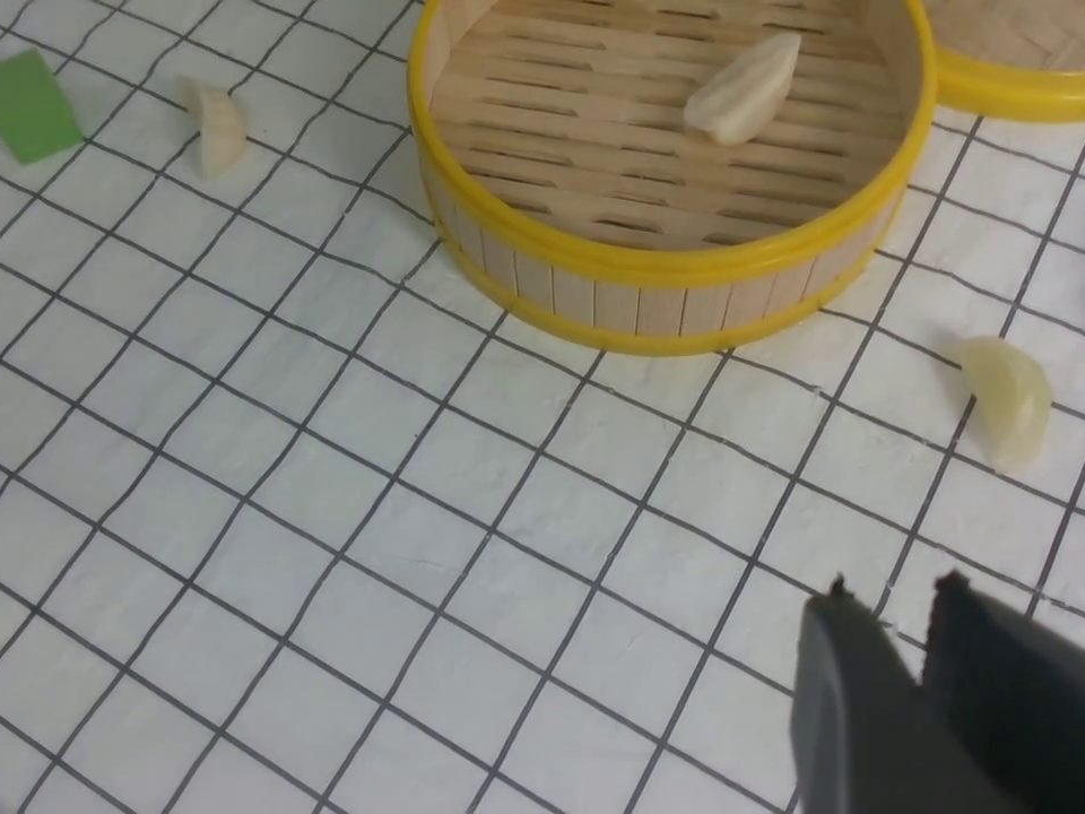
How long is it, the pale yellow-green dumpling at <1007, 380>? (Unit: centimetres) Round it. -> 5 centimetres
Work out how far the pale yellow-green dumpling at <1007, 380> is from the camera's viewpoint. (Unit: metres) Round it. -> 0.41 metres
